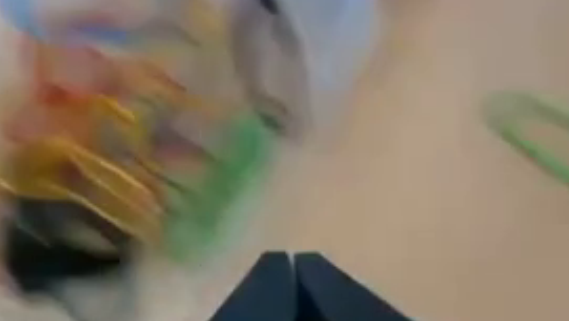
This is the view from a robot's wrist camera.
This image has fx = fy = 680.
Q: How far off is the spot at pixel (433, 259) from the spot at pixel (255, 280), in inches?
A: approx. 7.7 inches
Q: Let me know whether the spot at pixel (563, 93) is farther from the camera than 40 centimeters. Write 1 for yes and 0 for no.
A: 0
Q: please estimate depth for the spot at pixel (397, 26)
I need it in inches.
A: approx. 11.2 inches
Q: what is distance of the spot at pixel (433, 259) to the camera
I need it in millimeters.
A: approx. 277 millimeters
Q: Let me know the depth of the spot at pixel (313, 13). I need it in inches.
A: approx. 11.3 inches
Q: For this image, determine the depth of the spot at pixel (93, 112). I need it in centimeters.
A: approx. 28.1 centimeters
